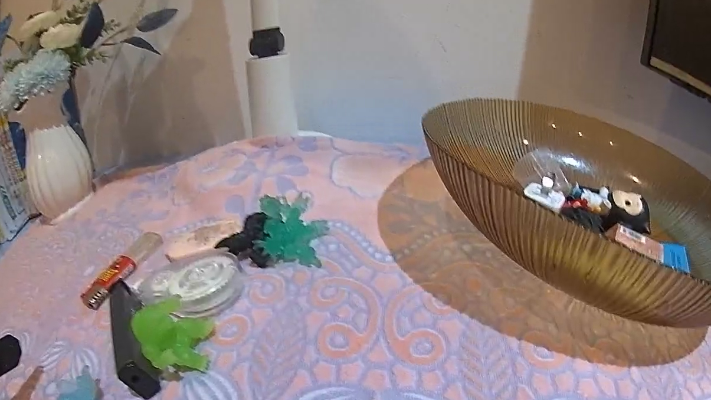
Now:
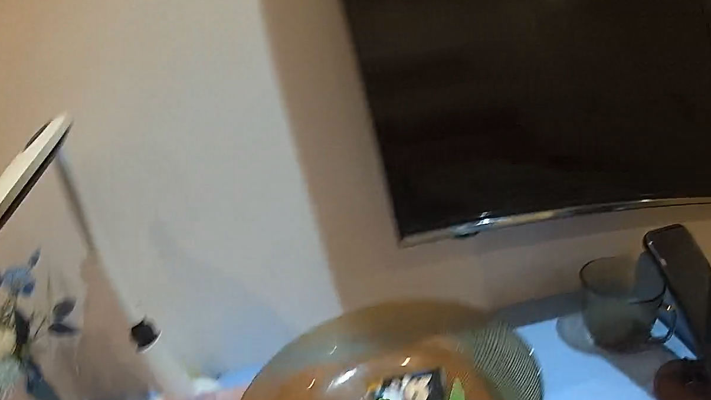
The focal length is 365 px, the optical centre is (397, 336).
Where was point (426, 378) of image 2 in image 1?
[638, 196]
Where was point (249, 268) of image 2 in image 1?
[432, 28]
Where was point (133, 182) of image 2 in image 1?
out of view
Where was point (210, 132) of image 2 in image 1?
out of view
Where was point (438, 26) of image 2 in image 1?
out of view
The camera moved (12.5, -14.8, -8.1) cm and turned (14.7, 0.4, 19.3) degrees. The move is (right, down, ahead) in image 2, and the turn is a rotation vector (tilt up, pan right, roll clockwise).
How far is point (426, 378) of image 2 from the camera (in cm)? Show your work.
Match in image 1: (638, 196)
Lens distortion: too large to triangulate
Estimated depth ~ 34.0 cm
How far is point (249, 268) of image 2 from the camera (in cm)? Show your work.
Match in image 1: (432, 28)
Lens distortion: too large to triangulate
Estimated depth ~ 42.7 cm
